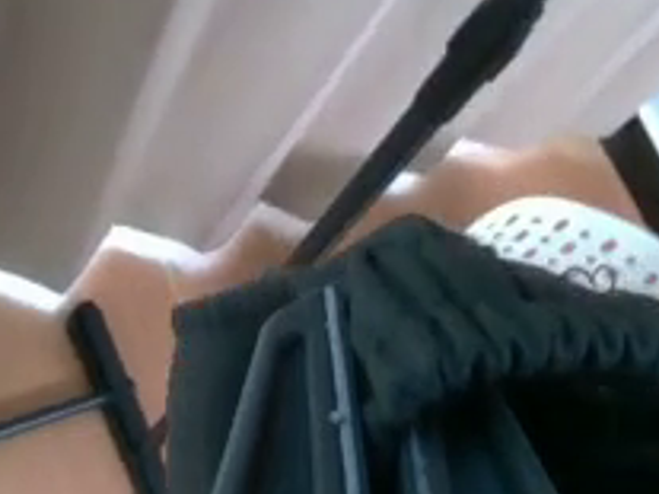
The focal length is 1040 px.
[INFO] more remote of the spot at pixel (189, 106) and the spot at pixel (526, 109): spot at pixel (526, 109)
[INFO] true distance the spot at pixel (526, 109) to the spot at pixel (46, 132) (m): 0.81
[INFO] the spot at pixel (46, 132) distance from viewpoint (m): 0.97
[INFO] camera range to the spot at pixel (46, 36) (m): 0.86
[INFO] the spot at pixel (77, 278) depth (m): 1.21
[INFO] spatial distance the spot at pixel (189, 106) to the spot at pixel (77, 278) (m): 0.26
